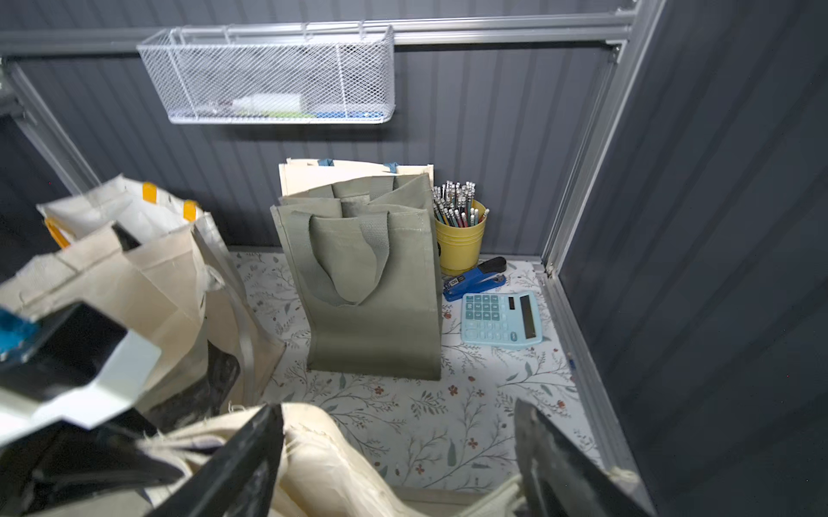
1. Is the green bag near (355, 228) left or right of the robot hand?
left
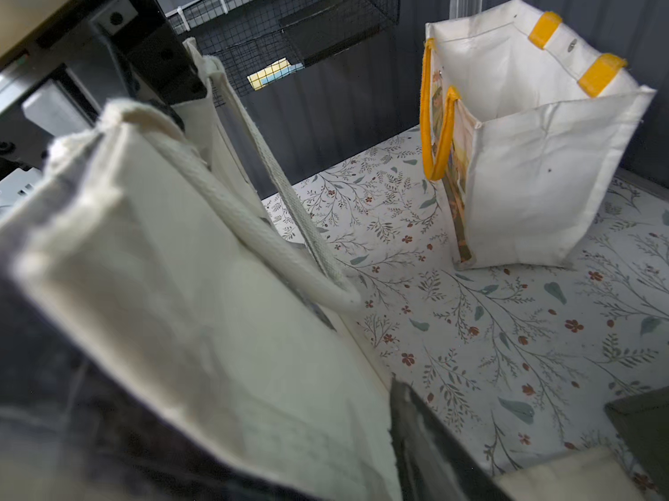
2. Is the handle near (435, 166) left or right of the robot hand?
right
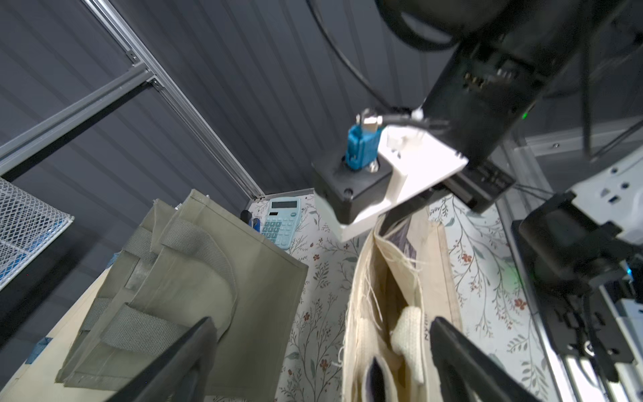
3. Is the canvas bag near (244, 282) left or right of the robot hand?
left
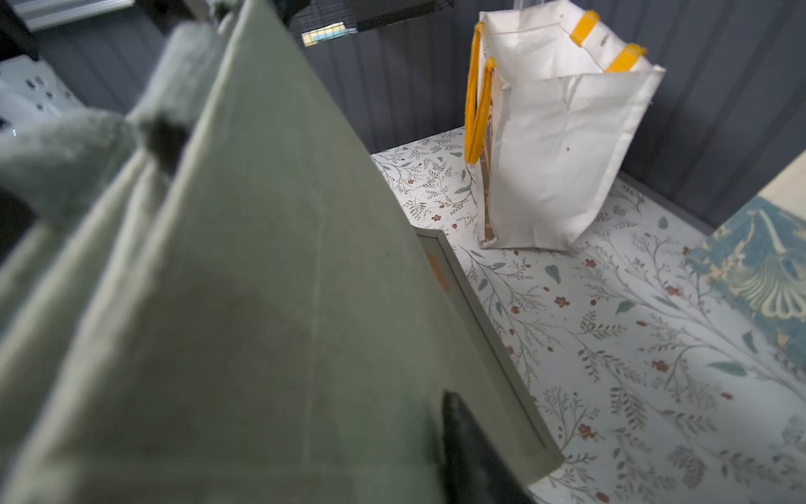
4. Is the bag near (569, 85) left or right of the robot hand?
right
